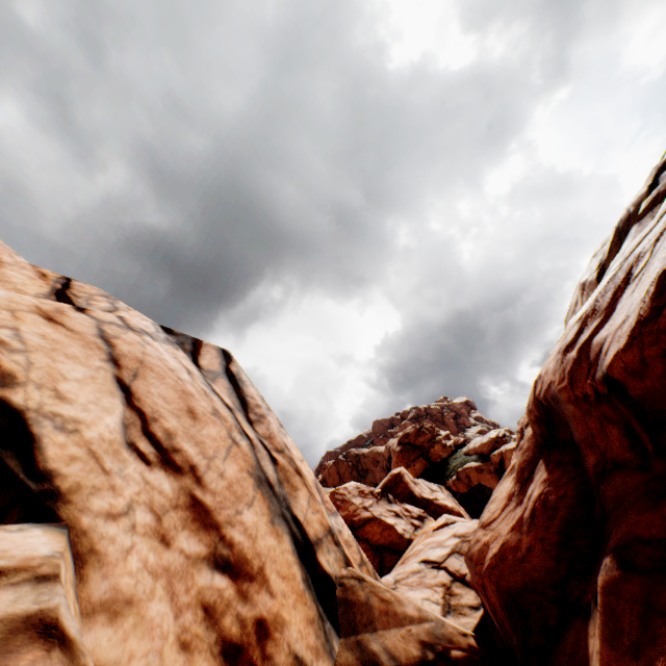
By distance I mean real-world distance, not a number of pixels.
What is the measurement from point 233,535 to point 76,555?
364 cm

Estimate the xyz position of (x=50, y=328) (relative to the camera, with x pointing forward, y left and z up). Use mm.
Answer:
(6203, 5263, 87)

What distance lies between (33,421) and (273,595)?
5833mm

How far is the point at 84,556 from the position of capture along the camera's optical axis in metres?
4.20

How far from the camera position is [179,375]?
30.3ft

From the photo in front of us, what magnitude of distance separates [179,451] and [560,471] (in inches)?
347

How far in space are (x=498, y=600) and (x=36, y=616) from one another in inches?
369

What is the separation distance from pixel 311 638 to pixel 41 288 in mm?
10738

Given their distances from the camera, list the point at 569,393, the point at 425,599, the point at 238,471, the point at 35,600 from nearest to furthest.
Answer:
the point at 35,600 < the point at 569,393 < the point at 238,471 < the point at 425,599

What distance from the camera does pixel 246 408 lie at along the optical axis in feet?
38.2

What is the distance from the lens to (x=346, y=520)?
886 inches

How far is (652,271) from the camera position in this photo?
493 cm

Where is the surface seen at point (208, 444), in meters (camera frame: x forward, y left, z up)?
(8.27, 3.09, -2.78)

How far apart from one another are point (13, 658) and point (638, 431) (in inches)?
300

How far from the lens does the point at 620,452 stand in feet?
18.9

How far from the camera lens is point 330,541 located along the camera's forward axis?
10539 millimetres

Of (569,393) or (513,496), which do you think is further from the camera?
(513,496)

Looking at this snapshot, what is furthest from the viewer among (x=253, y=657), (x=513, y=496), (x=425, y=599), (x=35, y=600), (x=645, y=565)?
(x=425, y=599)

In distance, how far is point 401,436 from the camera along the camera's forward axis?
2638 inches

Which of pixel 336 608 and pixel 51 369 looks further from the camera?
pixel 336 608

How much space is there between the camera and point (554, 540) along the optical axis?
23.3 feet

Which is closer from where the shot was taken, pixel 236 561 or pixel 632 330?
pixel 632 330

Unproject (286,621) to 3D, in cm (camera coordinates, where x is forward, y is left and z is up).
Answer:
(704, 98, -610)
